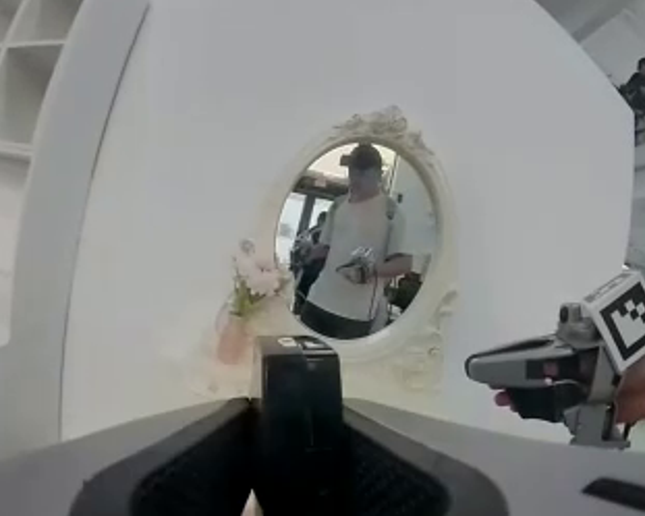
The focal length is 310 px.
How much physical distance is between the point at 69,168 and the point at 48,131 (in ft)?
0.439

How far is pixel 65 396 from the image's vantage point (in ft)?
2.713

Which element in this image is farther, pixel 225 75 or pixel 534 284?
pixel 534 284

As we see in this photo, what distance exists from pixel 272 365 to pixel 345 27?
1041mm

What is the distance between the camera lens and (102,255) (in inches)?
32.41

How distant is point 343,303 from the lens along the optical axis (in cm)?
89.7

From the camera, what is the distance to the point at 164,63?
31.59 inches

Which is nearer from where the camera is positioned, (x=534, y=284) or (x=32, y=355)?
(x=32, y=355)

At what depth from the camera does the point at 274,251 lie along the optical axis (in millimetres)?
833

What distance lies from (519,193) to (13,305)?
1.472m

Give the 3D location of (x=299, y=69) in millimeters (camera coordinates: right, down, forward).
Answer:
(-58, -552, 826)

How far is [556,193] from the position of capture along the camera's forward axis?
91.3 cm

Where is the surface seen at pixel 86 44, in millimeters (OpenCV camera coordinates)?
(-625, -581, 599)

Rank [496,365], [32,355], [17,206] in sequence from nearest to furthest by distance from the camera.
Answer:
[496,365] < [32,355] < [17,206]

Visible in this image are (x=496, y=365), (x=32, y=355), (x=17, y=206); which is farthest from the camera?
(x=17, y=206)

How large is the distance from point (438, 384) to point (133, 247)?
3.258ft

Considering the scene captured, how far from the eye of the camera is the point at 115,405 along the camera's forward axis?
2.764 ft

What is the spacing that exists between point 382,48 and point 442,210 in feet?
1.706

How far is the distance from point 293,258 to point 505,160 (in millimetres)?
712

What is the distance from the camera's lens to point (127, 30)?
736mm

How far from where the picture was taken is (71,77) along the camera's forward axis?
23.39 inches

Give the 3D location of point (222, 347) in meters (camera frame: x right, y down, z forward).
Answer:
(-0.249, 0.229, 0.754)

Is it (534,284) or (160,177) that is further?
(534,284)
